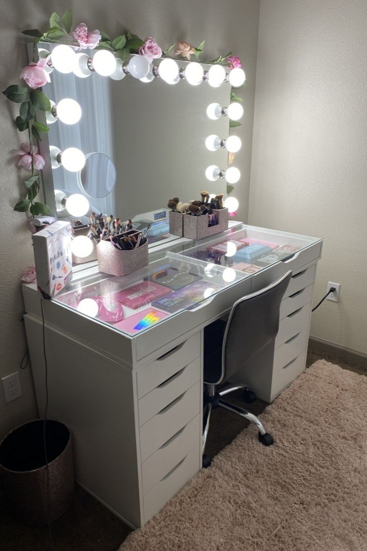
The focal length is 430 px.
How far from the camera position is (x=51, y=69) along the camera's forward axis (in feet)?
4.61

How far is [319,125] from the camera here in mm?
2225

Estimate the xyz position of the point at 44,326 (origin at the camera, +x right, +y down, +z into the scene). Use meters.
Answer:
(-0.47, 0.17, 1.46)

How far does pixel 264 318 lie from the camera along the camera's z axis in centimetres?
161

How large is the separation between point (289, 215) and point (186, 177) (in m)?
0.71

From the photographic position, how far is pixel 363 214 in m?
2.19

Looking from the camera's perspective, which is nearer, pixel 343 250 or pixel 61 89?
pixel 61 89

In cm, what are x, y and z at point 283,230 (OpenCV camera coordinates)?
(58, -26, 253)

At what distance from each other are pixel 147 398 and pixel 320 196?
1536 millimetres

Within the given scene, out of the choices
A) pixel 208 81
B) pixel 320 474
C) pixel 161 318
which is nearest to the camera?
pixel 161 318

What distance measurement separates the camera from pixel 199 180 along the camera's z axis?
2.16m

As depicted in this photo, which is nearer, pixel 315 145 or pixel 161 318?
pixel 161 318

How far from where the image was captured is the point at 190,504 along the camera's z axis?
1.49 meters

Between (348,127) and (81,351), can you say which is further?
(348,127)

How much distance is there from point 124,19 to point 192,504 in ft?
5.79

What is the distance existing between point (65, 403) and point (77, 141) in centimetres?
93

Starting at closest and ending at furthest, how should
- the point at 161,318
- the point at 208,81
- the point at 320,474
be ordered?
the point at 161,318
the point at 320,474
the point at 208,81

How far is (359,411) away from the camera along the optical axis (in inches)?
76.9

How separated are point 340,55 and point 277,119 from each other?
1.41 feet

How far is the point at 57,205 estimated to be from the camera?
1530 millimetres

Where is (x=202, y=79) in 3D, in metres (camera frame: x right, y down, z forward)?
(0.08, -0.89, 1.96)

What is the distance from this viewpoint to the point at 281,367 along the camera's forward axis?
2.02 metres

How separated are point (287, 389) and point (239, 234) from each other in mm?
785
